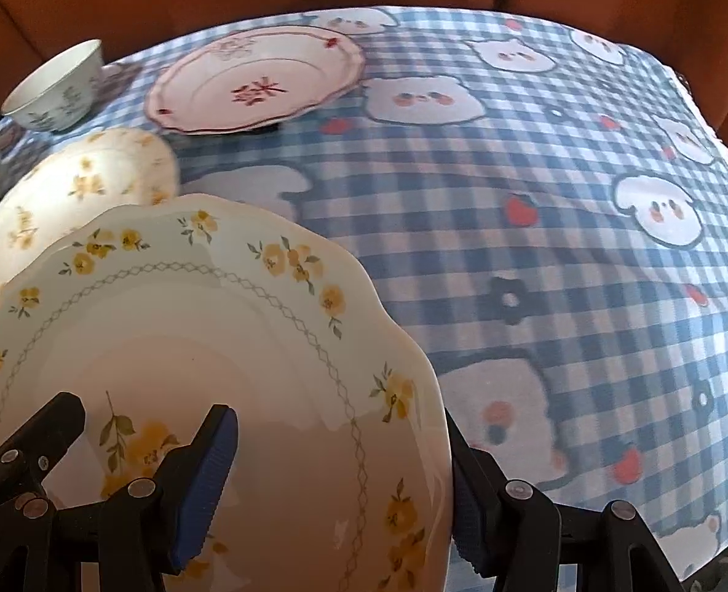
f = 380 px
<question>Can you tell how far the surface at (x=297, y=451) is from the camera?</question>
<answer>roughly 4.3 inches</answer>
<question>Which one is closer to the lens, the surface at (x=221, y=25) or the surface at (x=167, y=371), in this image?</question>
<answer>the surface at (x=167, y=371)</answer>
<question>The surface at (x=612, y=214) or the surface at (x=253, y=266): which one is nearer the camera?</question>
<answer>the surface at (x=253, y=266)</answer>
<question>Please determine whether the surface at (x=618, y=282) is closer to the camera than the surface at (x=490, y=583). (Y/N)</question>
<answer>N</answer>
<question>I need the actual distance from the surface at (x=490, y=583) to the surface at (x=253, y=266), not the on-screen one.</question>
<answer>roughly 6.7 inches</answer>
